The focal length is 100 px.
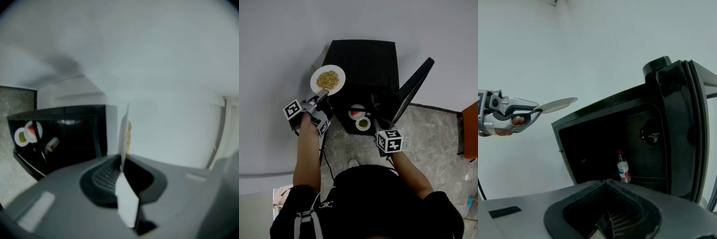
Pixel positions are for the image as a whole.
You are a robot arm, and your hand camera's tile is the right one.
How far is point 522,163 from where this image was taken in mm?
437

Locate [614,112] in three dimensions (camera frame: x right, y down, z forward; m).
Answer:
(0.032, -0.013, 0.183)

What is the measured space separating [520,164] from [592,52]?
0.87 metres

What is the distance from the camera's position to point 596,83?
0.69 metres

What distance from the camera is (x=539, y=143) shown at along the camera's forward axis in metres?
0.54

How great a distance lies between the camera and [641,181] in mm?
465

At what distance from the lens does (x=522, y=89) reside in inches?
20.88

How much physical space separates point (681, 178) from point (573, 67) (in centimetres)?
94.3

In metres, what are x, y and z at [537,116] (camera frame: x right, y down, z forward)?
(-0.160, -0.011, 0.239)

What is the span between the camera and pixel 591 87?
714mm

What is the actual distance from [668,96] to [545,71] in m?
0.81

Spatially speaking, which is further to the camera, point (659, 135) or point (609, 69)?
point (609, 69)

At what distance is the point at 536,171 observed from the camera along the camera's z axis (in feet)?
1.56

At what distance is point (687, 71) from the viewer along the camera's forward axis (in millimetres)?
65

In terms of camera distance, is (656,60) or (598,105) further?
(598,105)

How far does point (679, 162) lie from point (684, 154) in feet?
0.04

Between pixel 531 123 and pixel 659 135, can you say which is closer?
pixel 659 135

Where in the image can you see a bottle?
(622, 168)
